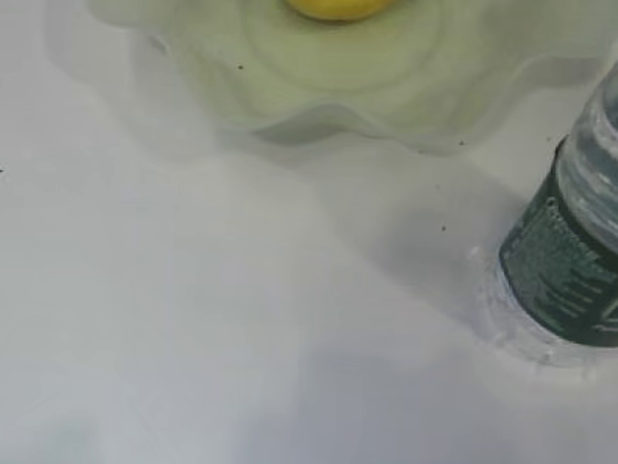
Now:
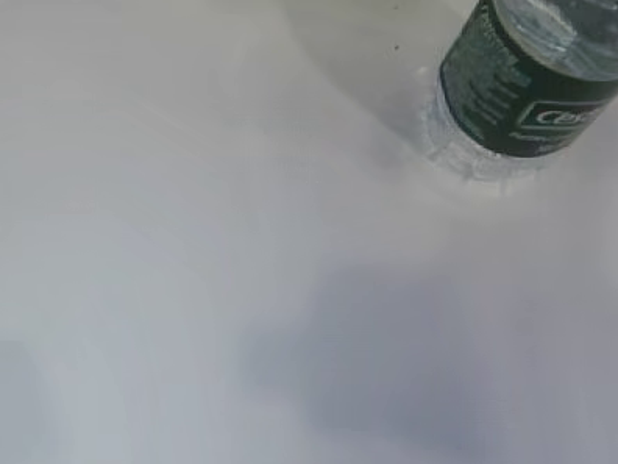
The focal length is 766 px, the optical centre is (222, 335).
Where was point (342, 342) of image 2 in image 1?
out of view
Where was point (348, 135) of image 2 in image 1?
[402, 325]
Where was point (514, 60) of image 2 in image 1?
[594, 255]
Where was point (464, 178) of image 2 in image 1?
[538, 365]
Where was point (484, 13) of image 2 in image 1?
[551, 205]
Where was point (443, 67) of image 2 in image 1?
[504, 254]
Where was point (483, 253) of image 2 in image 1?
[573, 453]
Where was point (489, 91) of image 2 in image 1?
[566, 285]
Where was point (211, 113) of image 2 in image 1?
[250, 311]
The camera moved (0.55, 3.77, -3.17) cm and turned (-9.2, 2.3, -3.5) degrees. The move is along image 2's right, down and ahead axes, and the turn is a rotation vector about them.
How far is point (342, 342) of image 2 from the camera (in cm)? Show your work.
Same point in image 1: out of view, so can't triangulate
Estimated depth ~ 30.3 cm
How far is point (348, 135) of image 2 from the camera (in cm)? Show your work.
Same point in image 1: (402, 325)
Lens distortion: small
With the camera's turn undone = (402, 325) rotated by (9.2, -2.3, 3.5) degrees = (376, 212)
Disparity in y = 212 - 135 = 77 px
Pixels from centre = 212 - 335 = -123 px
Depth = (focal length * move down - pixels from centre * move ahead) / disparity = (766 * 3.77 - (-123) * (-3.17)) / 77 = (2887.82 - 389.91) / 77 = 2497.91 / 77 = 32.4 cm
